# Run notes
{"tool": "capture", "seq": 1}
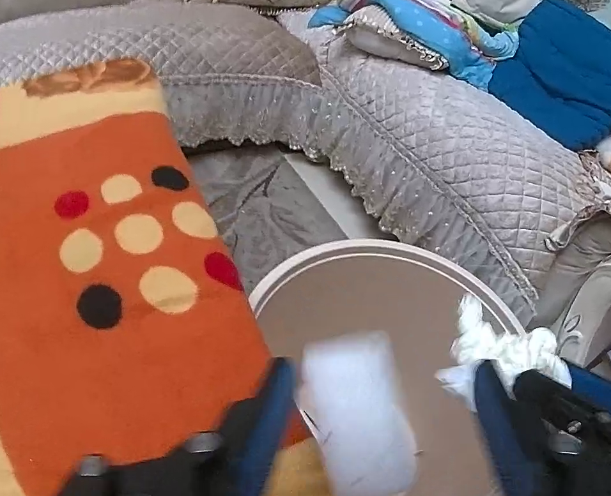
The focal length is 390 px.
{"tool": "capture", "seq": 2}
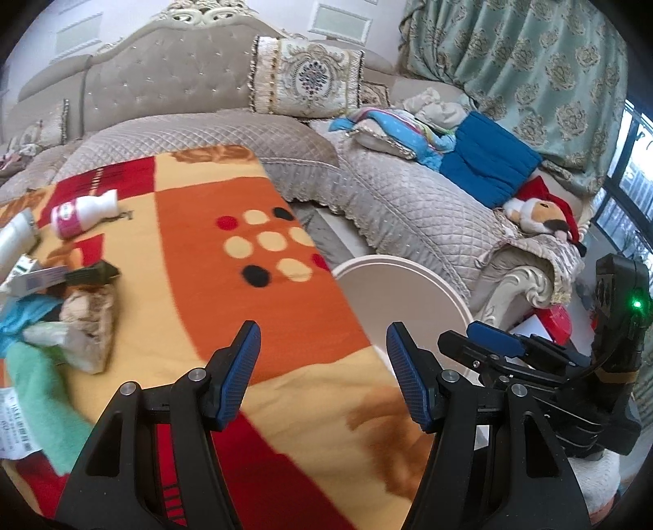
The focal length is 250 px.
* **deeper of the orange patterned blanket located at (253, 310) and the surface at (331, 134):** the surface at (331, 134)
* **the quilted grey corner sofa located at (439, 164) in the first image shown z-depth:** 74 cm
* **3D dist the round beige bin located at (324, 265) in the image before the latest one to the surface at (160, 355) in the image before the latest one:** 20 cm
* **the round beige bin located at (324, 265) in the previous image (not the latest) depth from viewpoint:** 36 cm
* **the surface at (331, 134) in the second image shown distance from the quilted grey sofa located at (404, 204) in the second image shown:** 67 cm
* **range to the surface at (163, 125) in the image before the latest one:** 34 cm
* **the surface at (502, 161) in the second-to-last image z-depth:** 65 cm
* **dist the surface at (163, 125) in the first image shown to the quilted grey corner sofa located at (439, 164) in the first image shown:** 57 cm
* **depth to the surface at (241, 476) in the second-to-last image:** 7 cm
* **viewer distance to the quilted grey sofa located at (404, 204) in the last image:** 83 cm
